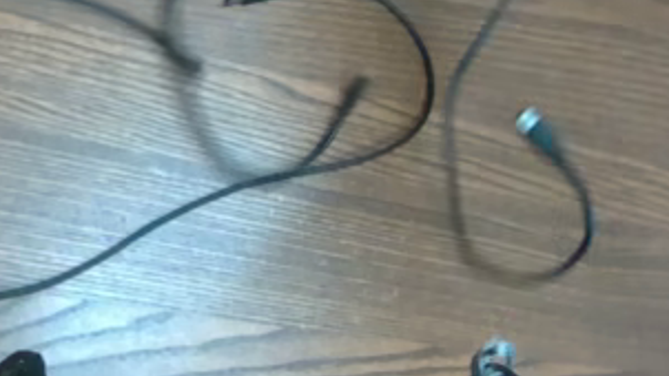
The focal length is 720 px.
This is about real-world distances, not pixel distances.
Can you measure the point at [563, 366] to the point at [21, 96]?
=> ~15.8 inches
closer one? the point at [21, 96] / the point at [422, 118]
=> The point at [21, 96]
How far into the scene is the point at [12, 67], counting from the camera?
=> ~15.9 inches
